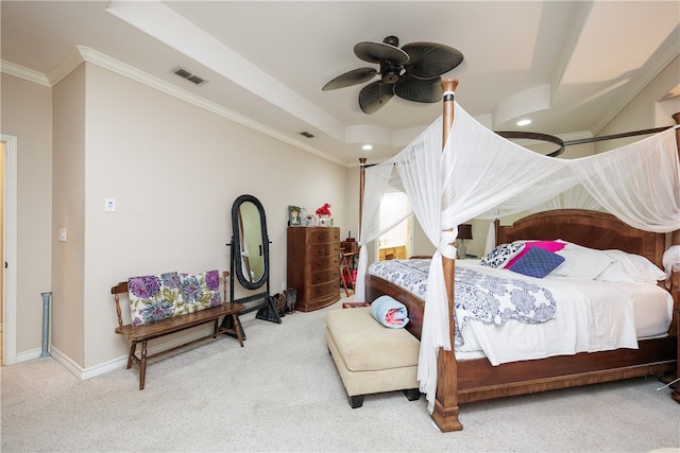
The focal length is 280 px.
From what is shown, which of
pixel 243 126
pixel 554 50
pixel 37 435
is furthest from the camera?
pixel 243 126

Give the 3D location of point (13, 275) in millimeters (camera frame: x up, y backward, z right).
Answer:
(-438, -2482, -2929)

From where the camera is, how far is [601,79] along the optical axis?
2580 millimetres

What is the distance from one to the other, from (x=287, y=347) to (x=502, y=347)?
2.01 m

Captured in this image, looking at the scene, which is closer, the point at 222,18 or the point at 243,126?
the point at 222,18

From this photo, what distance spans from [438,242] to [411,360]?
867 mm

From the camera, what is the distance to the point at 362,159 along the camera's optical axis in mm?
3156

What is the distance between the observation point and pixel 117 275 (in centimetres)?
248

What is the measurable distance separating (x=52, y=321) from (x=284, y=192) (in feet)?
9.62

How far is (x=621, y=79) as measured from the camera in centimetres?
258

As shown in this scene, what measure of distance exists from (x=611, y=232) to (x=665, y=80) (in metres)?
1.38

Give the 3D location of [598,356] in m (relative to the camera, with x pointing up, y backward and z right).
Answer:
(-0.96, -2.04, 1.90)

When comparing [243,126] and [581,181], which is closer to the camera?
[581,181]

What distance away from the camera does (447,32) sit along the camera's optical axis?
2.42 metres

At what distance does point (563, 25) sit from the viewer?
2.27 metres

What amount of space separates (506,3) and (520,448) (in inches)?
118

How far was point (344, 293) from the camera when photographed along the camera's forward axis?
536 cm

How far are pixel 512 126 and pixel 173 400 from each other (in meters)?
4.76

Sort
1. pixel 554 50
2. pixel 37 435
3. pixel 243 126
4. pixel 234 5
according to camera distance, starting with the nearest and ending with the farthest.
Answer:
1. pixel 37 435
2. pixel 234 5
3. pixel 554 50
4. pixel 243 126

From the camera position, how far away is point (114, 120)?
8.07 feet

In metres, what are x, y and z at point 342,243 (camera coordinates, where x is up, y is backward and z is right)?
(-0.36, -5.79, 0.06)

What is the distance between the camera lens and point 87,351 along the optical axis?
2312 mm

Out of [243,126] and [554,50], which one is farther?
[243,126]
